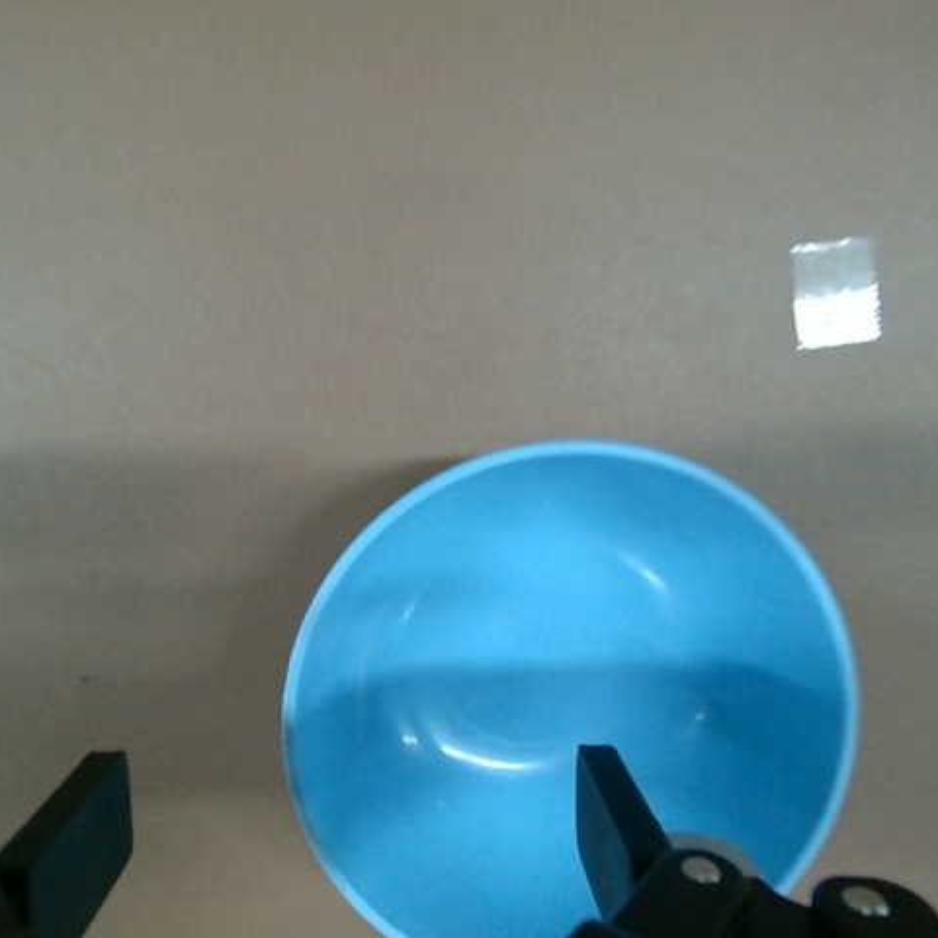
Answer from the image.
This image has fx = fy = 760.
Work out how much the end effector should move sideways and vertically to point at the blue bowl at (557, 596). Answer in inches. Return JSON. Positive means right and down.
Answer:
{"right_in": 2.2, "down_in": -0.9}
